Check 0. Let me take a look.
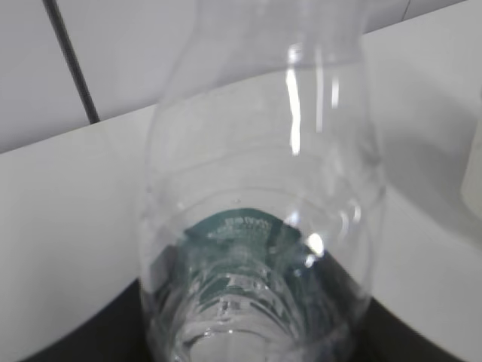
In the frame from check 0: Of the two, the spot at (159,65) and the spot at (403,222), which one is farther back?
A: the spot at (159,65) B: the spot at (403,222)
A
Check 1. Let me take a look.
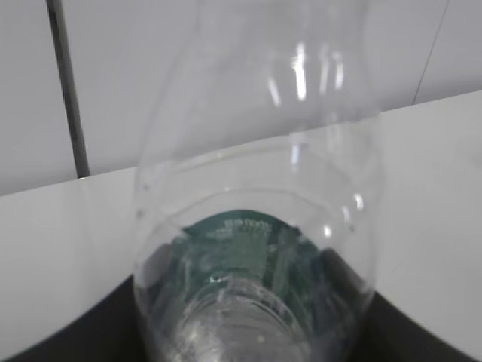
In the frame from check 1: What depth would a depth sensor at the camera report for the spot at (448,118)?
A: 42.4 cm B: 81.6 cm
A
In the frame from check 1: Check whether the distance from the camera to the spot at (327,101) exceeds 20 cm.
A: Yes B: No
A
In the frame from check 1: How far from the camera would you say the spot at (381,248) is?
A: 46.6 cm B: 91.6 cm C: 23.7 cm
C
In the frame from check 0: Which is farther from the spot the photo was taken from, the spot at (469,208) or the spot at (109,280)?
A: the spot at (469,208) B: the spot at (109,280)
A
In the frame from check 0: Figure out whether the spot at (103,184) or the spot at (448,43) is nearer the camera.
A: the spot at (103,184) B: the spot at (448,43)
A
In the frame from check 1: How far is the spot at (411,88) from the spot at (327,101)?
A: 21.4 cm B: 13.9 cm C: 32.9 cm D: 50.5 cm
B
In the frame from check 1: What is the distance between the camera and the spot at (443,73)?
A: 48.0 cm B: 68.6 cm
A
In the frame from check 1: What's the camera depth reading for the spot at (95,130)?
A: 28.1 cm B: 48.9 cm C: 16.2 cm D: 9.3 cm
A
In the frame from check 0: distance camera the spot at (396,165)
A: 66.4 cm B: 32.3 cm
B
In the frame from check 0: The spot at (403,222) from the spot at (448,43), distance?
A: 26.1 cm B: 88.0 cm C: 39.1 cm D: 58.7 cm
A
